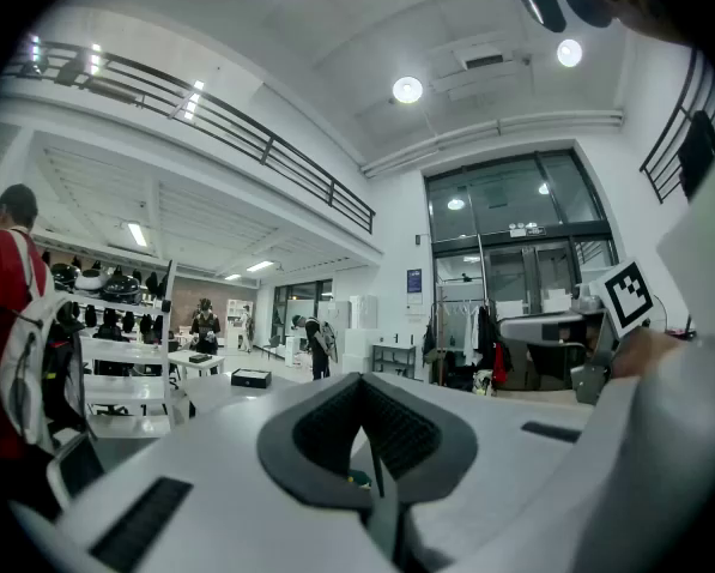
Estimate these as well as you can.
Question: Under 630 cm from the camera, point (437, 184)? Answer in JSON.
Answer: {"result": true}

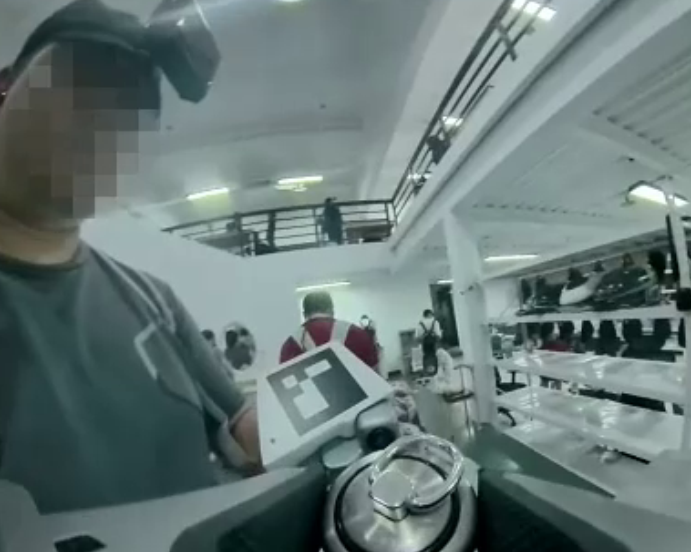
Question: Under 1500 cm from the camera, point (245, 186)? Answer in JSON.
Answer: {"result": true}

